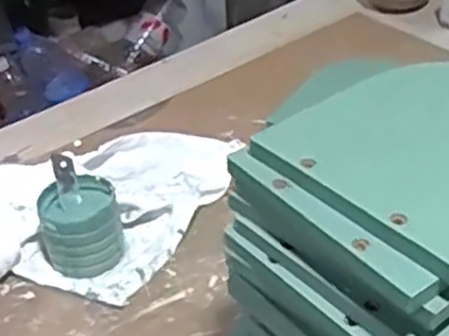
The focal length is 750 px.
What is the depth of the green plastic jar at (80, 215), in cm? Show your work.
Edges: (66, 155), (67, 277)
Real size ~ 10.4 cm
Size in pixels = sqrt((67 - 66)**2 + (277 - 155)**2) = 122 px
Distance from the camera = focal length * real size / size in pixels = 750 * 10.4 / 122 = 63.9 cm
